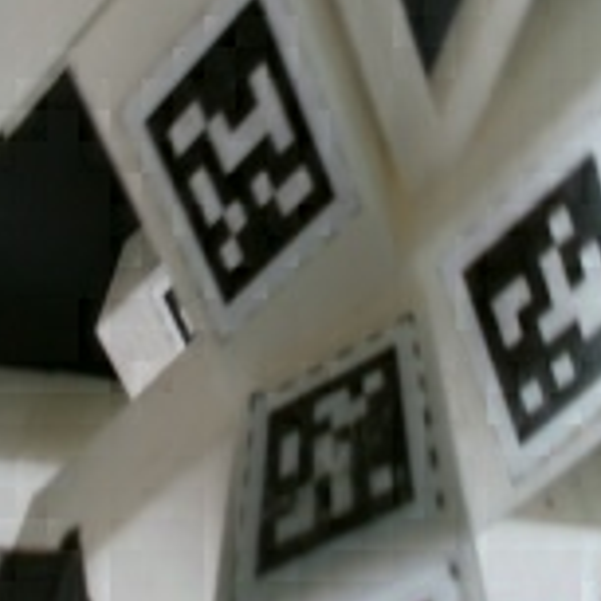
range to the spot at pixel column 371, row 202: 89 mm
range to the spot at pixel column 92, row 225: 199 mm
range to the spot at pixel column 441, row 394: 80 mm
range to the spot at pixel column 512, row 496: 100 mm
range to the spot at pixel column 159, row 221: 91 mm
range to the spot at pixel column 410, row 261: 91 mm
